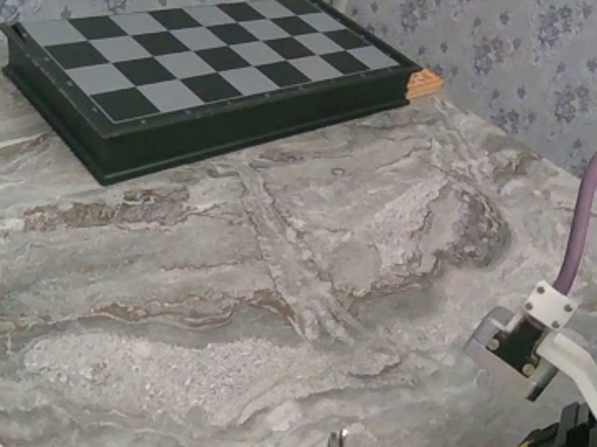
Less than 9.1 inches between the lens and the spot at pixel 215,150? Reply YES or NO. NO.
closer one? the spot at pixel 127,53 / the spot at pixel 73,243 The spot at pixel 73,243.
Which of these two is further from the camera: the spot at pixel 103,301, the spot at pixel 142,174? The spot at pixel 142,174.
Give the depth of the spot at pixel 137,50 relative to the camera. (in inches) About 22.7 inches.
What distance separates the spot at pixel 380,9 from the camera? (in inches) About 34.1 inches.
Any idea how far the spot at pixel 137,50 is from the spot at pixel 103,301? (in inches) About 10.3 inches.
